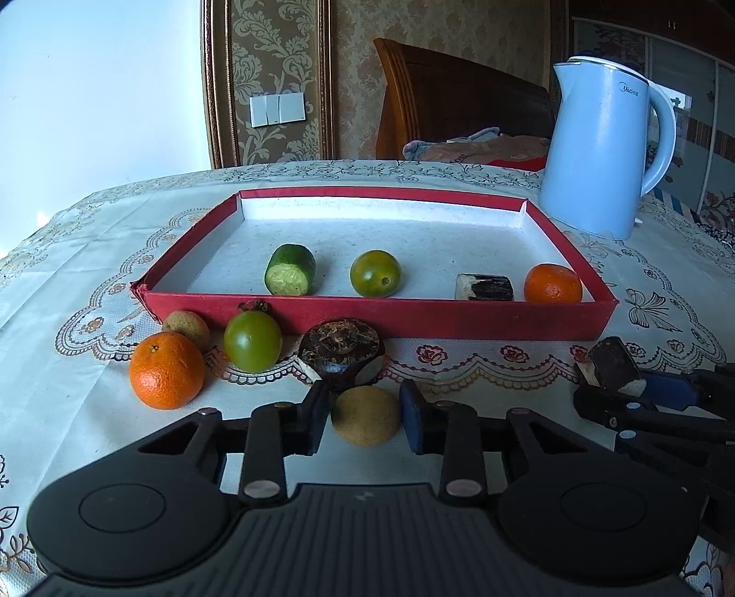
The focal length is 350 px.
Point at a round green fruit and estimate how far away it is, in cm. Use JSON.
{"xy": [253, 340], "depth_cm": 17.3}
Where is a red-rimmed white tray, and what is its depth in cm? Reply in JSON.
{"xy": [440, 235], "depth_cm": 32.1}
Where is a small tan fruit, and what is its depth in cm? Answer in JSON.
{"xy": [187, 324], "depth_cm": 18.4}
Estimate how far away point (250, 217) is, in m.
0.355
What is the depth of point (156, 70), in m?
0.602
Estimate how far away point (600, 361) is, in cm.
15.4
